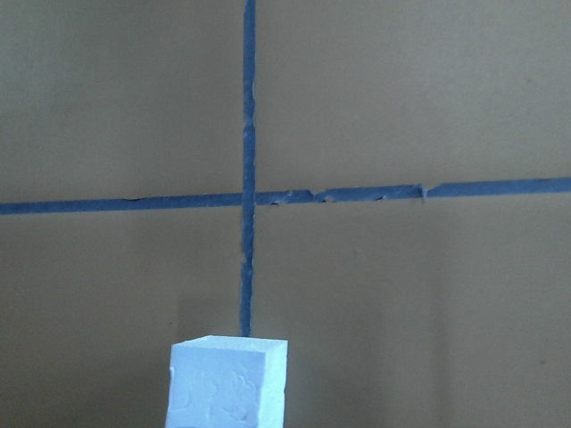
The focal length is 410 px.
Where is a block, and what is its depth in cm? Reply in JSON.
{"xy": [227, 379], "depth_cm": 23.2}
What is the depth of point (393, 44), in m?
0.311
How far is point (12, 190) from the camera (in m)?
0.355
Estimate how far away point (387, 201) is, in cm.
29.3
